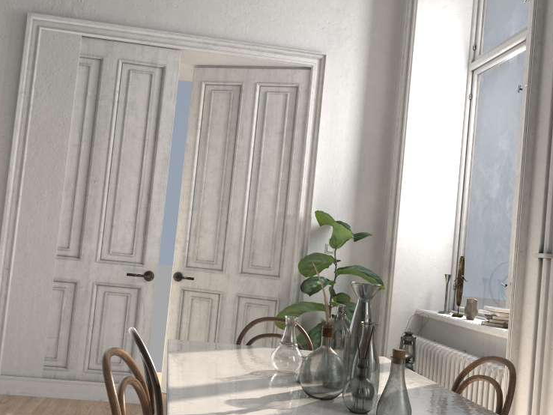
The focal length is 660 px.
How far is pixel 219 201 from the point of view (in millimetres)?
5608

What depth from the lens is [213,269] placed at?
5560 millimetres

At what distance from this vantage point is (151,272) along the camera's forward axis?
520 centimetres

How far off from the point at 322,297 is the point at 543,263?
2.48 m

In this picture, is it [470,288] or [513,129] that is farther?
[470,288]

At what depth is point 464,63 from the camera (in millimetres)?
5325

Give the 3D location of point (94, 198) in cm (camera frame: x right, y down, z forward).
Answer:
(-143, -7, 517)

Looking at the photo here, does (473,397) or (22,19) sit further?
(22,19)

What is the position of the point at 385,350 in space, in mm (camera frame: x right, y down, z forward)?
(833, 1098, 5094)

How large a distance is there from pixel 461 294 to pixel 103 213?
2.78 m

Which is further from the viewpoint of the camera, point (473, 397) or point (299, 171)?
point (299, 171)

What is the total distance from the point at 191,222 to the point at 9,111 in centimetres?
169

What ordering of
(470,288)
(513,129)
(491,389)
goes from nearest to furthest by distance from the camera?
1. (491,389)
2. (513,129)
3. (470,288)

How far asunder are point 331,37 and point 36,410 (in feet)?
12.0

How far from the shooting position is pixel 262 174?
18.2 ft

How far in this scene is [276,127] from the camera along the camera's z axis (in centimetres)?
555

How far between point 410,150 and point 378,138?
42 centimetres

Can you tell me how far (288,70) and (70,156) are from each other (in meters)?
1.90

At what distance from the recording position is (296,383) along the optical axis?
2408mm

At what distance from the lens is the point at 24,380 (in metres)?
4.96

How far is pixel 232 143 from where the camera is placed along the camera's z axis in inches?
222

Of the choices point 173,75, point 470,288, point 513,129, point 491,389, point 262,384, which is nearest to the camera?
point 262,384

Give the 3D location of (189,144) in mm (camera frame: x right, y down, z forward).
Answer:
(-752, -538, 5707)
